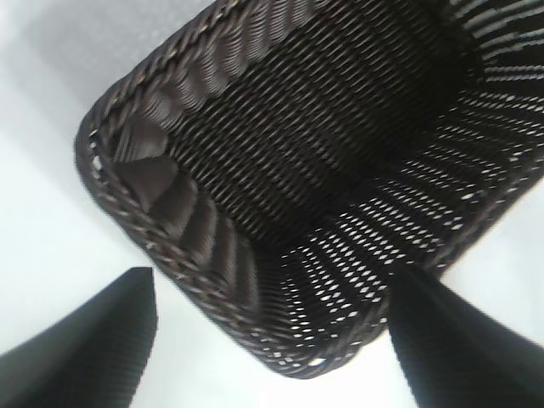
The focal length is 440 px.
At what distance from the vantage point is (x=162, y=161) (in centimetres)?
28.6

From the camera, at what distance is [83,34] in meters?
0.292

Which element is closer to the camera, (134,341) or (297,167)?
(134,341)

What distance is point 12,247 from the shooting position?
0.996 feet

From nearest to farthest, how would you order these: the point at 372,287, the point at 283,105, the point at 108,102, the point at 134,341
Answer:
the point at 134,341 → the point at 108,102 → the point at 372,287 → the point at 283,105

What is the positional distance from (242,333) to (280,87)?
174 mm

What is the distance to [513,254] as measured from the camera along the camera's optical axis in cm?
38.7

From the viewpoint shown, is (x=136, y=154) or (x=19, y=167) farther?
(x=19, y=167)

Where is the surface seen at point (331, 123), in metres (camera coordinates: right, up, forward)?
(0.041, 0.052, 0.328)

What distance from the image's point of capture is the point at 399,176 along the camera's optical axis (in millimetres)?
327

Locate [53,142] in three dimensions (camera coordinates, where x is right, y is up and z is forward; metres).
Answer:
(-0.152, 0.034, 0.298)

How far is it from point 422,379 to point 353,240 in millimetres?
201

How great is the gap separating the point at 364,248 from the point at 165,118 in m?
0.153

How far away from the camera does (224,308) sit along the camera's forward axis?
0.758ft

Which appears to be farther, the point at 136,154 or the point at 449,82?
the point at 449,82

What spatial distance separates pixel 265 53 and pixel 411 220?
0.504ft

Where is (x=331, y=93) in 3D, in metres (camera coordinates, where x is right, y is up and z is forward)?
(0.041, 0.073, 0.327)

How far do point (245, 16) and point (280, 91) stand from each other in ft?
0.348

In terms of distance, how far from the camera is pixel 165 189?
0.257 m

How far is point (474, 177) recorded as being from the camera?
0.274 metres

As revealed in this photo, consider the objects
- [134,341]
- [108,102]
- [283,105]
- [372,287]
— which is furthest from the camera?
[283,105]

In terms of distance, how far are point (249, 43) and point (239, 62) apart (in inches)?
0.85

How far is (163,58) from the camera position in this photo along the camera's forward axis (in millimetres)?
207
